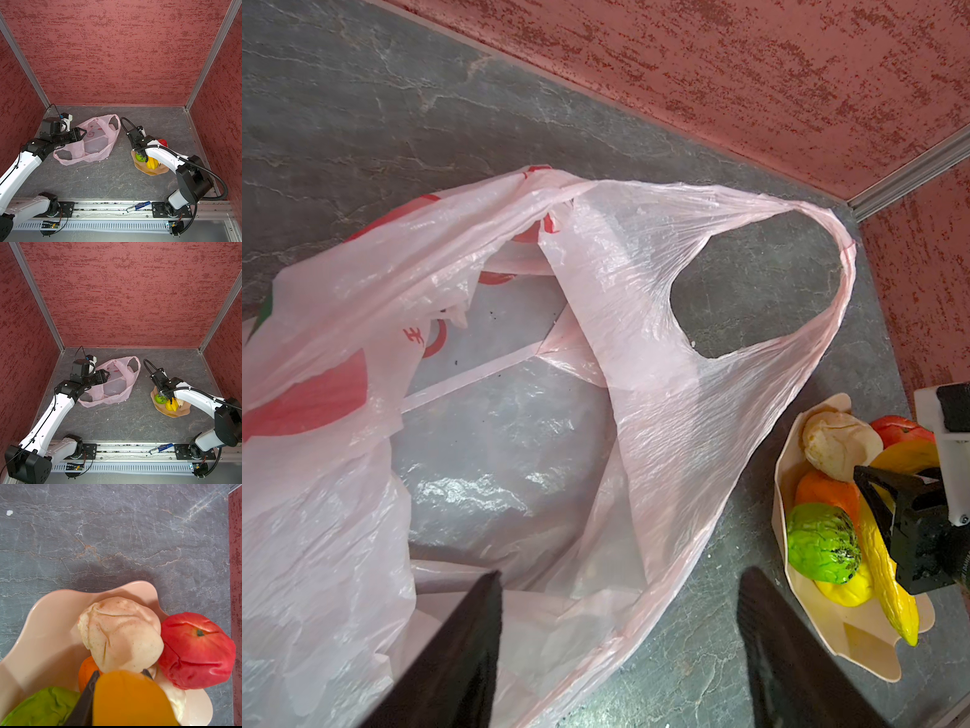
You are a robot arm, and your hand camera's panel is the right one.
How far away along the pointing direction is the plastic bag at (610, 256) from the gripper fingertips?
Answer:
about 8.2 inches
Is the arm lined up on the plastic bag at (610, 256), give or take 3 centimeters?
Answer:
yes
